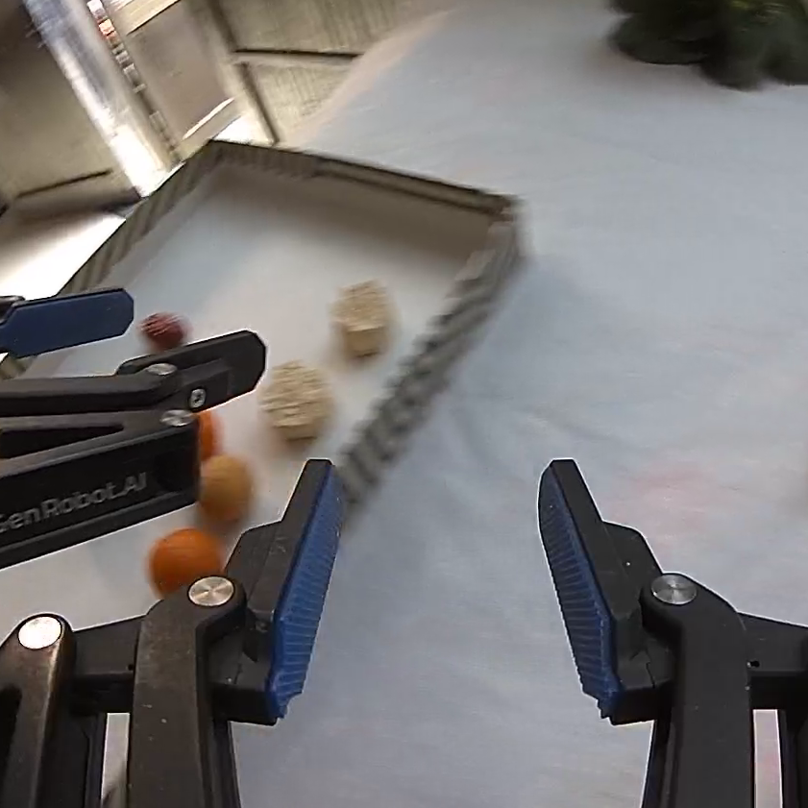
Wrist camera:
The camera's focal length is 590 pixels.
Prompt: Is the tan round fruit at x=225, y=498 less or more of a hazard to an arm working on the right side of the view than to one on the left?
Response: less

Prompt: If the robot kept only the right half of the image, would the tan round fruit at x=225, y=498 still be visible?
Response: no

